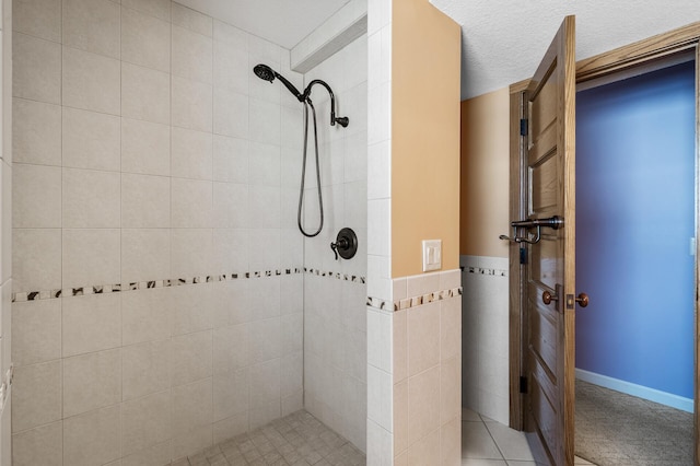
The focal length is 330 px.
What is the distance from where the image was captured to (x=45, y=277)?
138cm

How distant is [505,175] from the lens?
2.05 meters

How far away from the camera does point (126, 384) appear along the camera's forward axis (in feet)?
5.18

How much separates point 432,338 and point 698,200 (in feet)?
4.25

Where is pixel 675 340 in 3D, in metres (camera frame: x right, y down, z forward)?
(2.21, 0.73, 2.25)

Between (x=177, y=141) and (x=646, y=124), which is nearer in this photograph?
(x=177, y=141)

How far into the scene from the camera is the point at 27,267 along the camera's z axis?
1343 mm

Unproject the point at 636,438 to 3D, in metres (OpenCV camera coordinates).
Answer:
(1.65, 1.18, 1.91)

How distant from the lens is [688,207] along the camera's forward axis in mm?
2195

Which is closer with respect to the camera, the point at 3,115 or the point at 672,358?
the point at 3,115

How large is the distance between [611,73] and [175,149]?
2286mm

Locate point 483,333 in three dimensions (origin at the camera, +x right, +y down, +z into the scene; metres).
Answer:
(0.87, 0.65, 2.16)

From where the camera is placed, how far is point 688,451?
5.90ft

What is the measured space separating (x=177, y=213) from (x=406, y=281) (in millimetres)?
1235

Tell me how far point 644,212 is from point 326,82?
2382 millimetres

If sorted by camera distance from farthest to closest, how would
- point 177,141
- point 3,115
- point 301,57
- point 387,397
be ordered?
point 301,57
point 177,141
point 387,397
point 3,115

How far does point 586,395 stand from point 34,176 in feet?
11.5

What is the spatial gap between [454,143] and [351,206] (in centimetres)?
66

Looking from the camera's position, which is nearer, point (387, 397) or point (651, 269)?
point (387, 397)

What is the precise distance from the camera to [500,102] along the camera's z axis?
2.07m

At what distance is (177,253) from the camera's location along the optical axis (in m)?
1.73

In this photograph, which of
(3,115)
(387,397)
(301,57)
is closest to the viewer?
(3,115)

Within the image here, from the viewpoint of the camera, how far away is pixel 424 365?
1.37 metres
